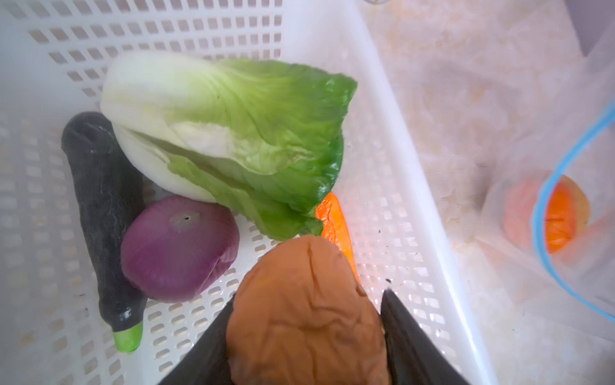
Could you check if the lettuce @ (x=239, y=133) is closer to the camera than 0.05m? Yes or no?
no
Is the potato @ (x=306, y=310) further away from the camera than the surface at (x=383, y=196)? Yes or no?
no
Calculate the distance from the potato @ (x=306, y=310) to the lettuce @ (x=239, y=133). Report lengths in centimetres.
The distance is about 9.8cm.
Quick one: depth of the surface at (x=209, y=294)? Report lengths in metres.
That's 0.193m.
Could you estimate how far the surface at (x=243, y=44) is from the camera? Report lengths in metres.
Its depth is about 0.187m.
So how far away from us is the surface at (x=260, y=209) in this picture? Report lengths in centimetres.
The surface at (x=260, y=209) sits about 13.7cm away.
